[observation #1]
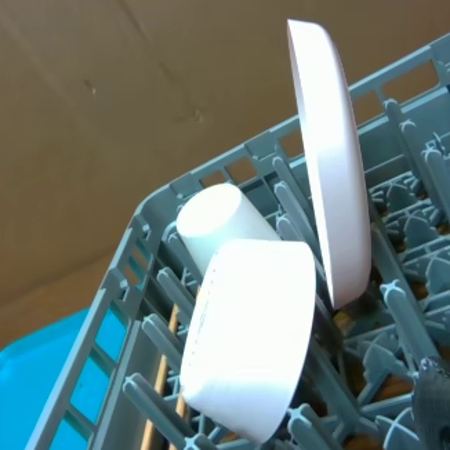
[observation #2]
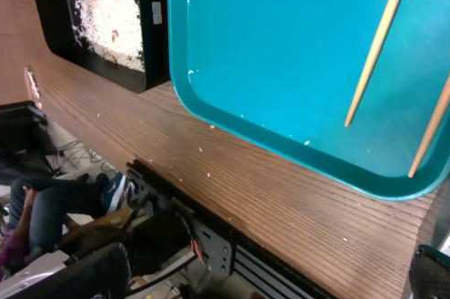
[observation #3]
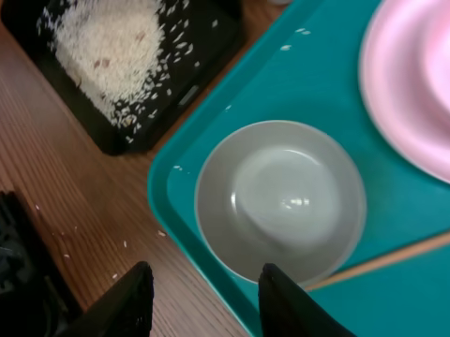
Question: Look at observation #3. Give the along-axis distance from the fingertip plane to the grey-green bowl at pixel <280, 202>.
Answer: 6.0 inches or so.

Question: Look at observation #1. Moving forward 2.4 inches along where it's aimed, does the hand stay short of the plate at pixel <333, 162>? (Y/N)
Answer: Y

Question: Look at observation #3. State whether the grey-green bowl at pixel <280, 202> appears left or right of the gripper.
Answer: That's right.

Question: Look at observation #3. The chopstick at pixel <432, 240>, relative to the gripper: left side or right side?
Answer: That's right.

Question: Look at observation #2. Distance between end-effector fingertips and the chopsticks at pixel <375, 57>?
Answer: Estimated at 7.2 inches.

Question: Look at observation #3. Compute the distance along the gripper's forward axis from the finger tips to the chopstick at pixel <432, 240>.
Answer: Estimated 4.2 inches.

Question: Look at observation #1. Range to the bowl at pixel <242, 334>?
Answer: About 8.9 inches.

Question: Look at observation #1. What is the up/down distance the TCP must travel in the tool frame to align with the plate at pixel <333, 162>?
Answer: You need 0.4 inches up.

